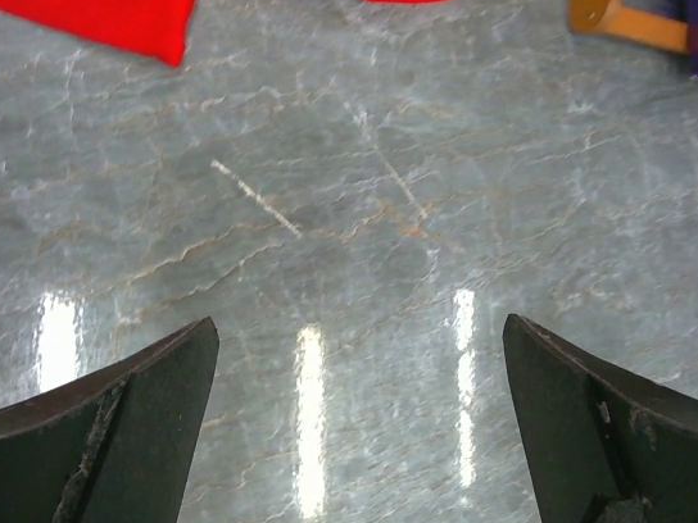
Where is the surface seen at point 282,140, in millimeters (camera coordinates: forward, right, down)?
(310, -40, -74)

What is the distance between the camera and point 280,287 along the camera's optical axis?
30.5 cm

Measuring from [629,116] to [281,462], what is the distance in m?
0.39

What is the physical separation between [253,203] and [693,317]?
0.40 meters

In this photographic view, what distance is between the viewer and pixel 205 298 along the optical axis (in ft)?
0.95

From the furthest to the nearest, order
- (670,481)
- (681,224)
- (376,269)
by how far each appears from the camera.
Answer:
1. (681,224)
2. (376,269)
3. (670,481)

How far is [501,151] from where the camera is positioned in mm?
367

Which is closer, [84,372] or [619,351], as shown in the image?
[84,372]

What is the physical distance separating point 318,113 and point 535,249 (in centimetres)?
18.9

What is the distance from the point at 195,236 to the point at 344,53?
152 millimetres

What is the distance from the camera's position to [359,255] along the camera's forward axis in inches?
12.76

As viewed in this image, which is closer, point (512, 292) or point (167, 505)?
point (167, 505)

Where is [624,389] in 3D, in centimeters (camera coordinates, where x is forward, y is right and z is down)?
(8.9, 5.0, 2.3)

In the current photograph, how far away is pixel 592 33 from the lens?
38.0 cm

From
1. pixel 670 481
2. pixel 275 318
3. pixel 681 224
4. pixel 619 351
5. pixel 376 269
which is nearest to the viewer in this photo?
pixel 670 481

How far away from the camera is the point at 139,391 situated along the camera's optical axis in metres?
0.10

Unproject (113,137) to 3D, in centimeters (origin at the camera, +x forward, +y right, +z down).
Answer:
(27.7, -12.8, -6.7)

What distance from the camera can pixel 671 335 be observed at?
42.4cm

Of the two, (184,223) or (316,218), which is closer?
(184,223)

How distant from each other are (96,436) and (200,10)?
0.911 ft

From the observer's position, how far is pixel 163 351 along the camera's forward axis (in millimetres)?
115

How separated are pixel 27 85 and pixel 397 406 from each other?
0.918 feet

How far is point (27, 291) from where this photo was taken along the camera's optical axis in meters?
0.26
